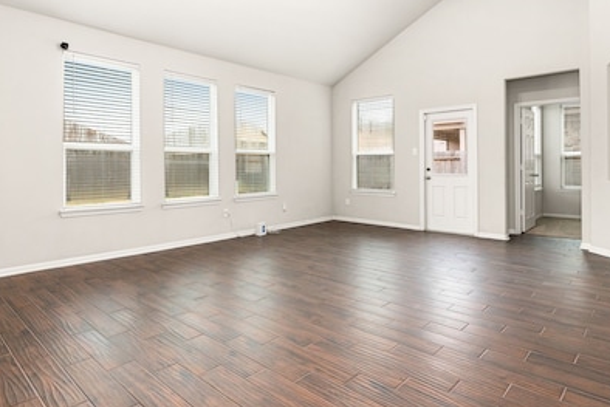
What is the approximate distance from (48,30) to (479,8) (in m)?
5.83

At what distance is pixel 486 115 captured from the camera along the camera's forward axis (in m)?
5.92

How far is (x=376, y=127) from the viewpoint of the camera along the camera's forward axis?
23.7ft

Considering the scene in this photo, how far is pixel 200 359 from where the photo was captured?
229cm

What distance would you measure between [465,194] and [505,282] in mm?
2675

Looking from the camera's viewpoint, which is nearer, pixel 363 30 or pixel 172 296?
pixel 172 296

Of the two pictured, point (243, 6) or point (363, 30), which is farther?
point (363, 30)

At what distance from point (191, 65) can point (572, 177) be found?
25.8 feet

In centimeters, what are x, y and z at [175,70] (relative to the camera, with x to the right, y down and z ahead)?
(-177, -182, 506)

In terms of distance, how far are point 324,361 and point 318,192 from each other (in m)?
5.41

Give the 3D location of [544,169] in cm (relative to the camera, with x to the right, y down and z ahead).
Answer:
(511, -78, 865)

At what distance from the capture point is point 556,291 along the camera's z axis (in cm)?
361

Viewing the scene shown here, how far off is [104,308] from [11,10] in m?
3.16

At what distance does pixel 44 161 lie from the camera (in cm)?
395

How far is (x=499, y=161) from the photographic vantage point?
19.3 feet

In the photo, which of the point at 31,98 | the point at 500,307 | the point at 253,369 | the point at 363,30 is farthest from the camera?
the point at 363,30

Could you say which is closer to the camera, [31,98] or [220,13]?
[31,98]

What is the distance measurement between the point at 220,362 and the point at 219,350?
0.15 metres

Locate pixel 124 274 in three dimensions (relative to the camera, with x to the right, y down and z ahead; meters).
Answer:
(-1.85, 0.71, 3.96)

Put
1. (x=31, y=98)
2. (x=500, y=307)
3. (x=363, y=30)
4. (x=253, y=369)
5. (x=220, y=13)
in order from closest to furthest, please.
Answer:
1. (x=253, y=369)
2. (x=500, y=307)
3. (x=31, y=98)
4. (x=220, y=13)
5. (x=363, y=30)

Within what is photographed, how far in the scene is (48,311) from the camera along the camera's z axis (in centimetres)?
294

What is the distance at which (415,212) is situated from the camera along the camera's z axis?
6.82m

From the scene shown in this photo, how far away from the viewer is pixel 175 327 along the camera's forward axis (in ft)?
8.92
